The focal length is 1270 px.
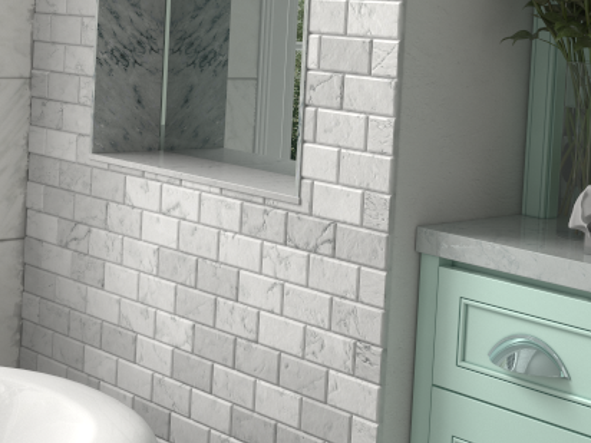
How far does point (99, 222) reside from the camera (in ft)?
9.43

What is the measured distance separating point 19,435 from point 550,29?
4.15 feet

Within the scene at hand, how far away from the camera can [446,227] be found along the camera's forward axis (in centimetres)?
225

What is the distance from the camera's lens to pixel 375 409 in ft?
7.41

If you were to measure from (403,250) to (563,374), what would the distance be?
1.19 ft

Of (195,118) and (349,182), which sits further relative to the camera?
(195,118)

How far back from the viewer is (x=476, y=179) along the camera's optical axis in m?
2.34

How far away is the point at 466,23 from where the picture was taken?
7.40ft

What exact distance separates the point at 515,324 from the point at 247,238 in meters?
0.61

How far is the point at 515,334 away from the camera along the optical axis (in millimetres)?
2111

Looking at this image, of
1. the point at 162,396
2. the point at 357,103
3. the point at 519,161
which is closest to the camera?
the point at 357,103

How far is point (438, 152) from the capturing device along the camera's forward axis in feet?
7.41

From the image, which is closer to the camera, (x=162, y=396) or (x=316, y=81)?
(x=316, y=81)

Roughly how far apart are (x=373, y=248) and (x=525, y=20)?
54cm

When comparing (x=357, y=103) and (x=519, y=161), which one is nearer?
(x=357, y=103)

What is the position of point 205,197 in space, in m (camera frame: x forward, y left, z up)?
(2.58, 0.18, 0.05)

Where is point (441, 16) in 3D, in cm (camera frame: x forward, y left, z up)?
(221, -26, 36)

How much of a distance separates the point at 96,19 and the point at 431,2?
3.08 ft

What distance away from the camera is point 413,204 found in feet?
7.34

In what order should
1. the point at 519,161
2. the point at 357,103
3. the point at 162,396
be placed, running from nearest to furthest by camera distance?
the point at 357,103, the point at 519,161, the point at 162,396

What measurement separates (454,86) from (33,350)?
4.48ft

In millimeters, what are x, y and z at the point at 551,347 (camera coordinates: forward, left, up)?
(2058, -413, -203)

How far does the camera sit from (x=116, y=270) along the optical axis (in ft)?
9.31
